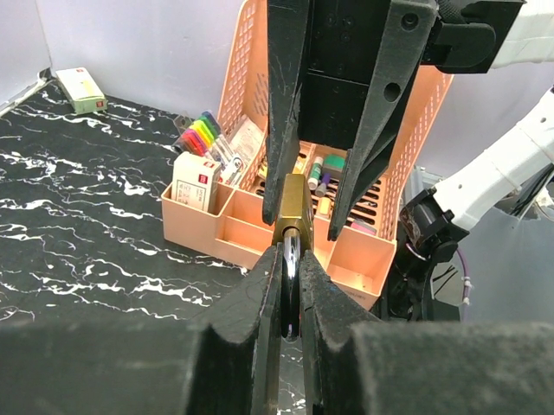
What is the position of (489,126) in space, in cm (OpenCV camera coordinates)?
(41.9, -16.0, 71.4)

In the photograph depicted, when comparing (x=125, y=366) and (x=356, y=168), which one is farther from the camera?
(x=356, y=168)

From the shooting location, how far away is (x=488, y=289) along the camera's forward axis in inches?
24.04

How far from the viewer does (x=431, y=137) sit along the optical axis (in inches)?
29.85

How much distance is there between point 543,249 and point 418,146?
1.232 feet

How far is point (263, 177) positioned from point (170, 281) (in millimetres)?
242

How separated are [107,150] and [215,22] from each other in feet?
0.981

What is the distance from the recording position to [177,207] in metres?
0.514

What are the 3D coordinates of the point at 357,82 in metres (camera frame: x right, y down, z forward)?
(0.047, -0.072, 0.213)

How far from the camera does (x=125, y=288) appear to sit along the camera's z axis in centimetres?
50.3

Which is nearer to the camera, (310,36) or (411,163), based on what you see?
(310,36)

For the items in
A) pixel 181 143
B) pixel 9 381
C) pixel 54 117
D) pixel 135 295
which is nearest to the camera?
pixel 9 381

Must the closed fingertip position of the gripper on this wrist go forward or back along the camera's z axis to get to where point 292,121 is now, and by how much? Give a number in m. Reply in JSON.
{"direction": "forward", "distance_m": 0.057}

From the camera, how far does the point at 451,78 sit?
0.529 meters

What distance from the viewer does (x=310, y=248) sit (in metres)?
0.147

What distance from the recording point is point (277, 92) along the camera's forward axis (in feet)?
0.651

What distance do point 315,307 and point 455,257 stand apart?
0.644 metres

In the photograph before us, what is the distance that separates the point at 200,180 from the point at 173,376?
18.97 inches

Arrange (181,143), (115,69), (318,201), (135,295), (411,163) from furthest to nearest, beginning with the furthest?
(115,69), (318,201), (411,163), (181,143), (135,295)

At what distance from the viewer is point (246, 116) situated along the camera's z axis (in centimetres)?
73.4

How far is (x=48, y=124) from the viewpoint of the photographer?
2.297 ft

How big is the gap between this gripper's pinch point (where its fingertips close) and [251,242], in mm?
402

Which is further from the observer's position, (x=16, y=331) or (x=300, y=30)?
(x=300, y=30)

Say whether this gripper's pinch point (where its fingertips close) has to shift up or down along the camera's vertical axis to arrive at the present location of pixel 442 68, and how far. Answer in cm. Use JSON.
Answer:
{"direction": "up", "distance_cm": 13.0}

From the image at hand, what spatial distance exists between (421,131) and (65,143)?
2.000ft

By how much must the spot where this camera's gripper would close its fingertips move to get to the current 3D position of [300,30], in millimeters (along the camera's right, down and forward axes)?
(7, -108, 39)

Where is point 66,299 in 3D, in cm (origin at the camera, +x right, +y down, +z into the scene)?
(-26.4, 11.6, 47.8)
